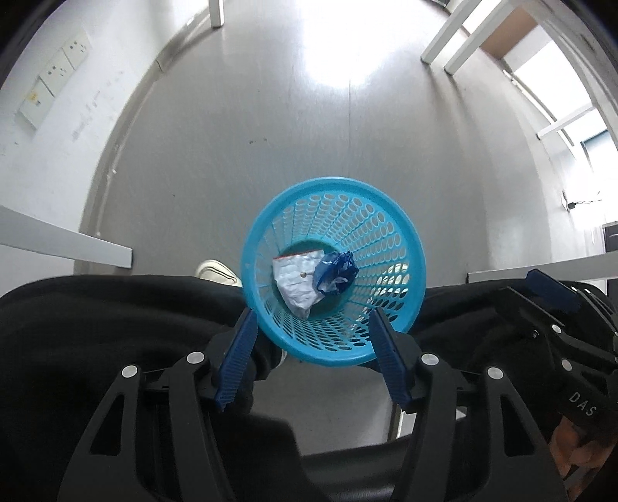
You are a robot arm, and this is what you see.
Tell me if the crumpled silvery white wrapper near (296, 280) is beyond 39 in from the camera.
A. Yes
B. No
B
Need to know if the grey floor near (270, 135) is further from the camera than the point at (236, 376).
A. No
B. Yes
B
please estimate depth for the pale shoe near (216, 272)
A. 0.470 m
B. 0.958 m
A
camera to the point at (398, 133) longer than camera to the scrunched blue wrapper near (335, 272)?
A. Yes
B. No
A
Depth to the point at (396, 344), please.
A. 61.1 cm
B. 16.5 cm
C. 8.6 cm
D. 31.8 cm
C
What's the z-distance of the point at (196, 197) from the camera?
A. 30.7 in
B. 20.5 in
B
